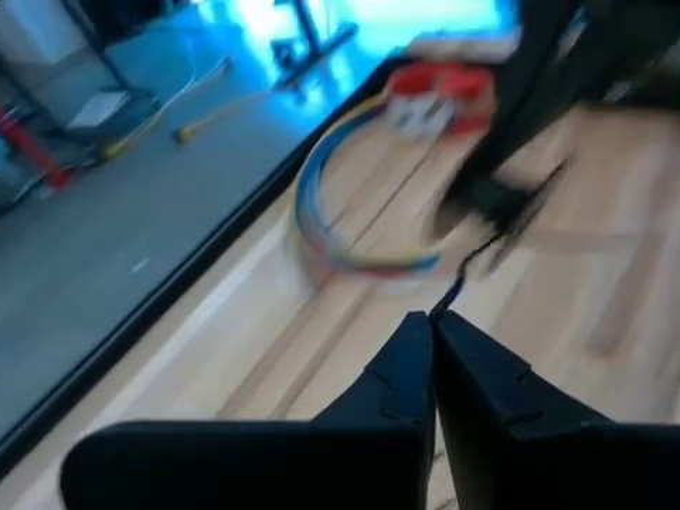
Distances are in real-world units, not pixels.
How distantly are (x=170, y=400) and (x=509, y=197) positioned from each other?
34.7cm

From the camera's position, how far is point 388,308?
407mm

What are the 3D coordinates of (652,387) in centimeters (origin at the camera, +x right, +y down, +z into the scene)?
(21.1, 8.9, 28.9)

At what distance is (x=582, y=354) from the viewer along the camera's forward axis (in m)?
0.320

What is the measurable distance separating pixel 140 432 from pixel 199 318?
45.7 cm

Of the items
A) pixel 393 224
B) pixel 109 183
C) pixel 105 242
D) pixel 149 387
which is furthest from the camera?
pixel 109 183

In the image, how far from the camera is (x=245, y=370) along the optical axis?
1.346 ft

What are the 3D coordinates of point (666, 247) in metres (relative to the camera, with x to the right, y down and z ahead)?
(0.272, -0.007, 0.357)

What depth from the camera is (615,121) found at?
48.2 centimetres

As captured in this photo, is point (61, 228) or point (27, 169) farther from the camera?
point (27, 169)

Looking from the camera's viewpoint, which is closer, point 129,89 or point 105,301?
point 105,301

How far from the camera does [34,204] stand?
280.3cm

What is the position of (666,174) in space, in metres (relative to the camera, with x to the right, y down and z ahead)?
(0.311, -0.077, 0.408)

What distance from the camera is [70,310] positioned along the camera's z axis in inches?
77.69

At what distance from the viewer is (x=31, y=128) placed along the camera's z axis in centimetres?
329.2

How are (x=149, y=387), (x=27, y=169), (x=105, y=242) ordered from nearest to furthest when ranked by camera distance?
(x=149, y=387)
(x=105, y=242)
(x=27, y=169)

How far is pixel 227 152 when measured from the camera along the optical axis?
2565mm

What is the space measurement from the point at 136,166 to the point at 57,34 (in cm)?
207.8

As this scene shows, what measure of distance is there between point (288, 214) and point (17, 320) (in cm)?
200.0

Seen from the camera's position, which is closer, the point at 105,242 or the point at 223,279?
the point at 223,279

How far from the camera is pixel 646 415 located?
27.9cm

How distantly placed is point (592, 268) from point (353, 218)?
0.247 metres

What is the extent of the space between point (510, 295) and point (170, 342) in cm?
32.5
